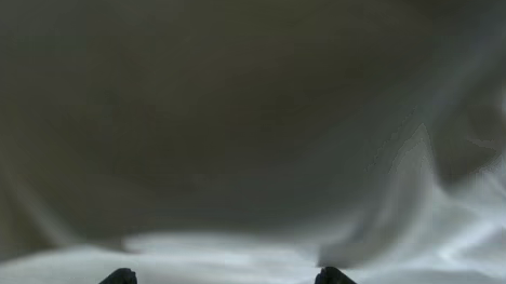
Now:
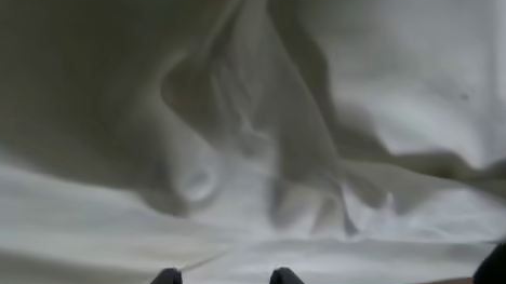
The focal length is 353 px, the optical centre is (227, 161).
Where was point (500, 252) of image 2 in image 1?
moved
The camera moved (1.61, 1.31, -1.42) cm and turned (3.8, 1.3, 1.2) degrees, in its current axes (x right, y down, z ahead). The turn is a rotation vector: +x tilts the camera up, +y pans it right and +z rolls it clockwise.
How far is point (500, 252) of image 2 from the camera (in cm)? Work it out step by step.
Match in image 1: it moved, so can't triangulate
Estimated depth ≈ 13.5 cm
